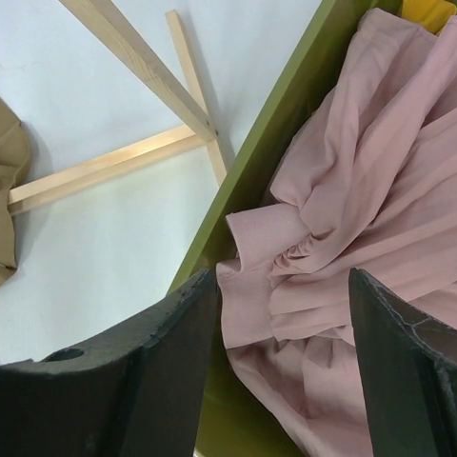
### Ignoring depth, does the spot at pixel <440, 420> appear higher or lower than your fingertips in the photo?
lower

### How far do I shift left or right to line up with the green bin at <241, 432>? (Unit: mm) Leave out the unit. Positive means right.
-28

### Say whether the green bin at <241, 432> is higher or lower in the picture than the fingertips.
lower

